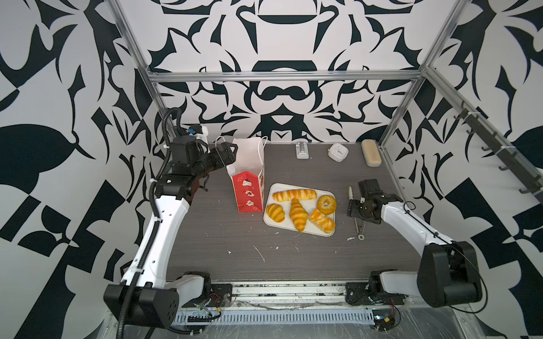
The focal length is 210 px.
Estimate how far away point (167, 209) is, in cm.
45.8
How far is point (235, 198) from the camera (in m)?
0.87
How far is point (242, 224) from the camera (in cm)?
92.3
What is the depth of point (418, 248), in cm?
49.2
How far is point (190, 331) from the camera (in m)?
0.68
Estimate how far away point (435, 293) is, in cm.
42.7
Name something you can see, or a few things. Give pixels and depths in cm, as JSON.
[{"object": "round yellow fake bun", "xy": [276, 212], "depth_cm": 90.8}, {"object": "small white alarm clock", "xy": [337, 151], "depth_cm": 115.3}, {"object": "beige glasses case", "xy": [372, 156], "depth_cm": 112.5}, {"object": "small circuit board", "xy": [385, 322], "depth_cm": 71.1}]
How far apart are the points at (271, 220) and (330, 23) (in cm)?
81.4
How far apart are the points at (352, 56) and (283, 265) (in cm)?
89.6
